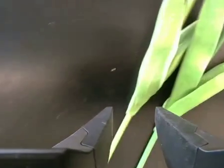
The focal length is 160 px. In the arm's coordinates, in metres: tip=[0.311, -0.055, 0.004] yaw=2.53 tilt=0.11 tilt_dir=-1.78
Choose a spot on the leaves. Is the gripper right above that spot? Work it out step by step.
Leaves: at (163, 74)
Going straight down, the gripper lands at: (137, 110)
Gap right in the picture ≈ 0.015 m
Gap up in the picture ≈ 0.028 m
Picture right, in the arm's axes = (cos(yaw), sin(yaw)) = (cos(2.53), sin(2.53)) = (-0.819, 0.574)
Picture up, in the arm's axes = (-sin(yaw), cos(yaw)) = (-0.574, -0.819)
Move = gap right × picture right + gap up × picture up = 0.015 × (-0.819, 0.574) + 0.028 × (-0.574, -0.819) = (-0.028, -0.014) m
Target = tip + move = (0.311, -0.055) + (-0.028, -0.014) = (0.283, -0.069) m
Length of the move = √((-0.028)² + (-0.014)²) = 0.031 m
Lined up (within 0.02 m)? 0.031 ≥ 0.02, so no
